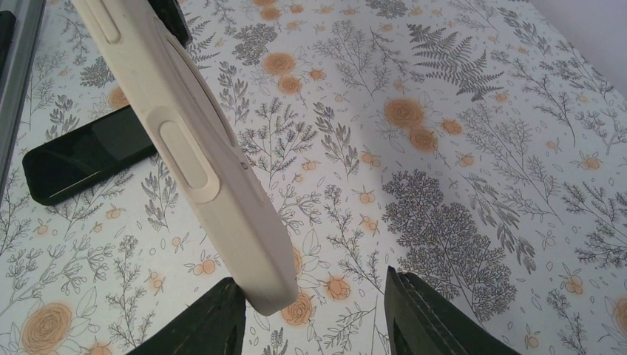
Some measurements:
What's the depth of point (506, 254) in this frame?
Roughly 29.0 centimetres
What's the range from the camera to point (332, 249)?
Roughly 29.6 centimetres
Could you tell me how far apart point (561, 91) and point (188, 193) really are?
Roughly 46.1 centimetres
